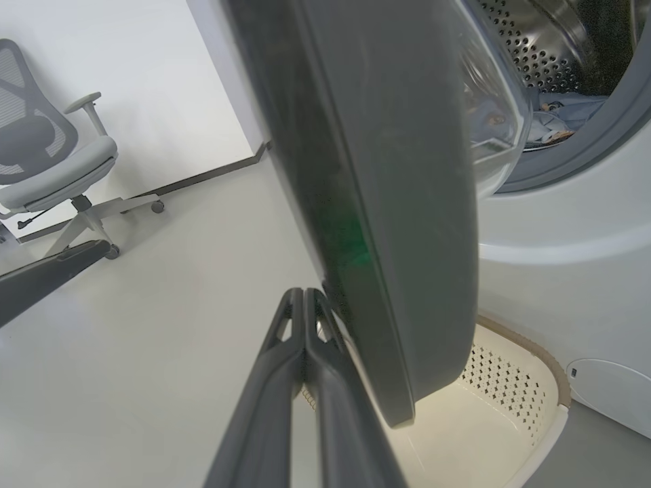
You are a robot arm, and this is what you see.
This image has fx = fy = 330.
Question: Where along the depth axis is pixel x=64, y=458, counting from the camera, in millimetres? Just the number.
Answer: 517

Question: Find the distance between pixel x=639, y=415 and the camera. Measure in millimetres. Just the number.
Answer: 344

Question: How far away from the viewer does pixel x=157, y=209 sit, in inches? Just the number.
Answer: 60.0

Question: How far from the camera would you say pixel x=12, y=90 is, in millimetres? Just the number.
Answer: 1278

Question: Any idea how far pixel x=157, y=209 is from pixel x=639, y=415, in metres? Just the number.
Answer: 1.656

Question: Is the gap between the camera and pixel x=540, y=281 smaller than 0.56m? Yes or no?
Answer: yes

